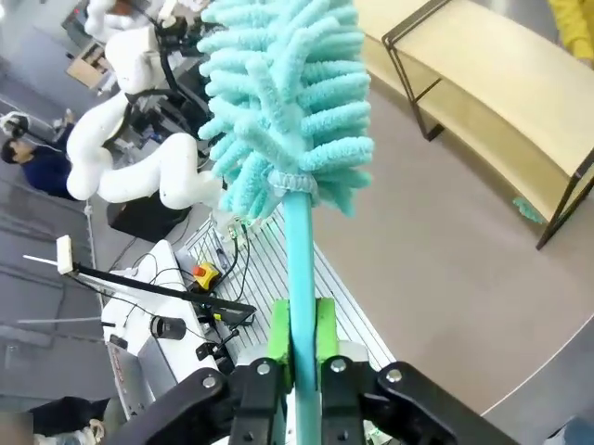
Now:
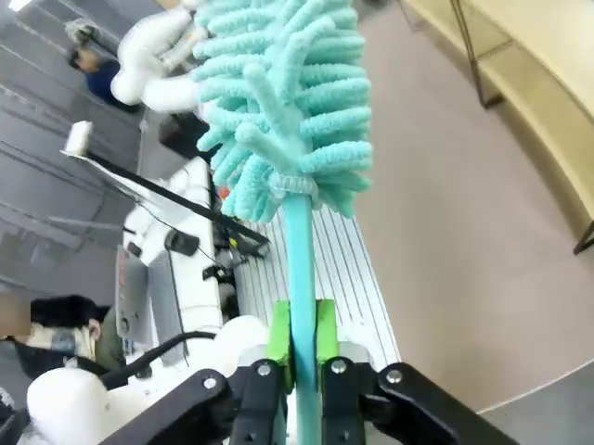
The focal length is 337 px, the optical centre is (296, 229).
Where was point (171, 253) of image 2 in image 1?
[158, 339]
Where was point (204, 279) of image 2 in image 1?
[200, 359]
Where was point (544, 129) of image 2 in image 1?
[490, 154]
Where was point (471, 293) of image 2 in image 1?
[458, 309]
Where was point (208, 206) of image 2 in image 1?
[183, 287]
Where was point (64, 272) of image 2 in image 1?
[43, 372]
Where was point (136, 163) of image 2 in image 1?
[90, 250]
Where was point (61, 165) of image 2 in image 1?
[17, 264]
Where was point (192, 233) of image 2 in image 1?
[175, 315]
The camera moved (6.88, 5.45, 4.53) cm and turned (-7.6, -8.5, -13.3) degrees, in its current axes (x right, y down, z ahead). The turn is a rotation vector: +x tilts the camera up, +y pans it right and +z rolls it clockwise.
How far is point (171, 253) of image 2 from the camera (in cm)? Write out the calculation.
Same point in image 1: (158, 339)
Lens distortion: too large to triangulate
Depth ≈ 122.1 cm
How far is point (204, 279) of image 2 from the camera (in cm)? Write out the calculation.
Same point in image 1: (200, 359)
Lens distortion: too large to triangulate
Depth ≈ 106.3 cm
